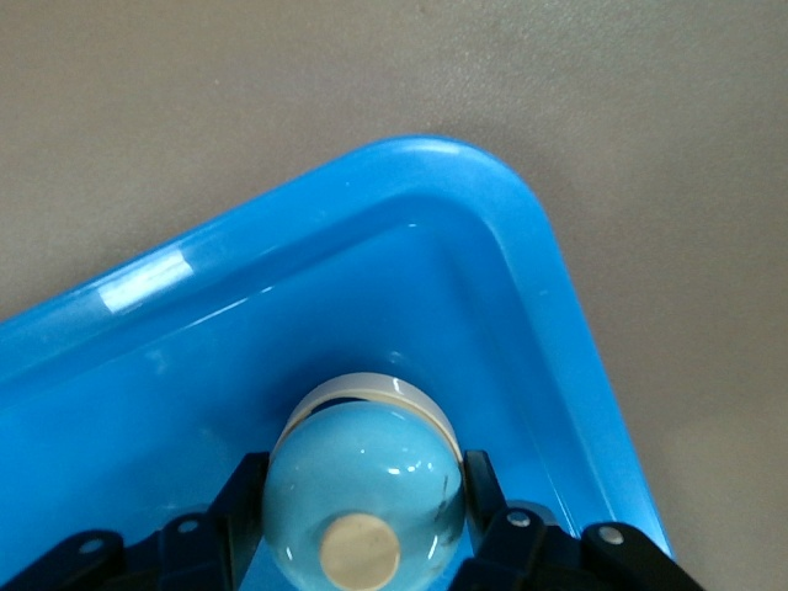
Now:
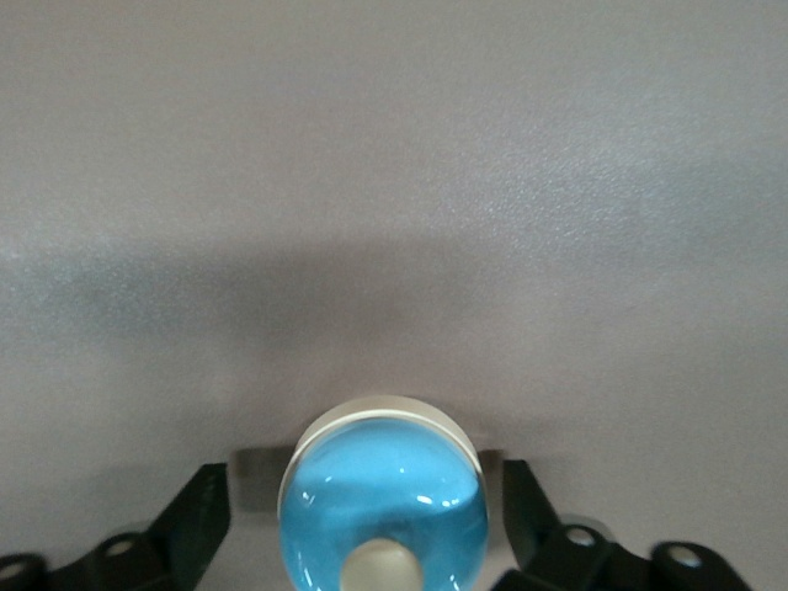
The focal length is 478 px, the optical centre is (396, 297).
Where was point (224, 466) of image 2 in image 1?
on the gripper
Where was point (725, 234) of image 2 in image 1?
out of view
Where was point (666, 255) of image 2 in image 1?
out of view
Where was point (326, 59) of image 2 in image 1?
out of view
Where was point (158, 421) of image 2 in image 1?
out of view
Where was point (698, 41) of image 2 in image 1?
out of view
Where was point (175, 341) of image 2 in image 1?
out of view
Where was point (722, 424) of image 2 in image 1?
out of view
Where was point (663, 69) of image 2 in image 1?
out of view
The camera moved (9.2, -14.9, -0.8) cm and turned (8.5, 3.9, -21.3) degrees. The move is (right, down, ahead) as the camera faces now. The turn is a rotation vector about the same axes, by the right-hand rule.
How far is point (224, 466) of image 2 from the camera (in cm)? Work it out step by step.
Match in image 1: it moves with the camera, so can't triangulate
Estimated depth ~ 14.7 cm
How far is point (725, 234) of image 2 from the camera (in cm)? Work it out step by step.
Match in image 1: out of view, so can't triangulate
Estimated depth ~ 14.7 cm
